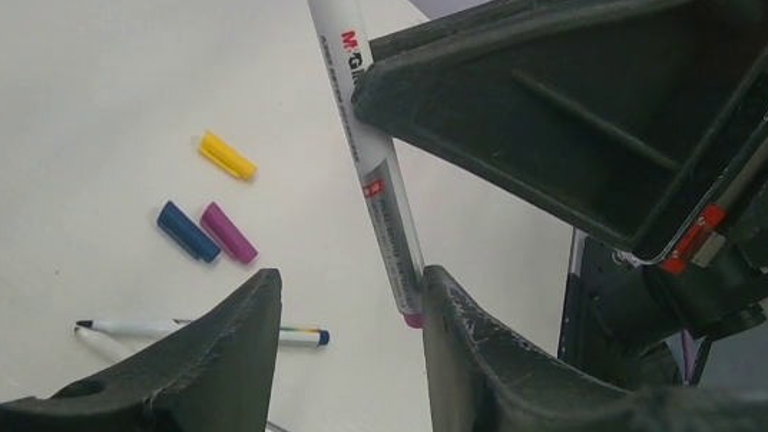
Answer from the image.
> Which lies at a smaller distance from the gripper's fingertips, the blue cap seen at <175, 223> or the yellow cap seen at <212, 145>?
The blue cap
> left or right: gripper position relative to the purple cap seen at <217, 223> in the image?
Right
> Would a 200 millimeters forward shift leave the gripper's fingertips beyond the purple cap seen at <217, 223>? Return a boolean.
True
> in the photo, does the yellow cap seen at <212, 145> have to go down or up to get to the purple cap seen at <217, 223>?
Down
